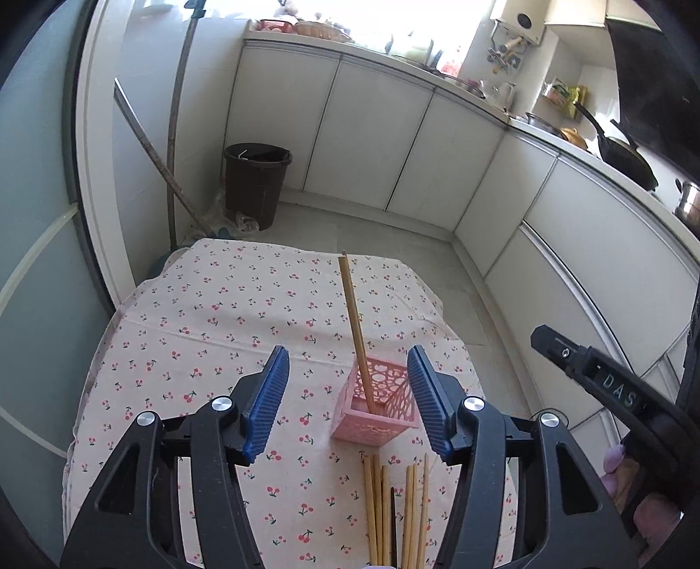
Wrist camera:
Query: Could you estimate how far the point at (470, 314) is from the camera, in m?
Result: About 1.006 m
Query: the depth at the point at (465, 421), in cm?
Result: About 7.0 cm
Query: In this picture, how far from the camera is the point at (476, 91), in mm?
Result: About 965 mm
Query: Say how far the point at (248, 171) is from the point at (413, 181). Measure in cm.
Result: About 72.7 cm
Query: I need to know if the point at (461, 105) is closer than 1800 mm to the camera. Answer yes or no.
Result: Yes
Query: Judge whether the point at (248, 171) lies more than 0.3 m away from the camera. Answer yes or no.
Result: Yes
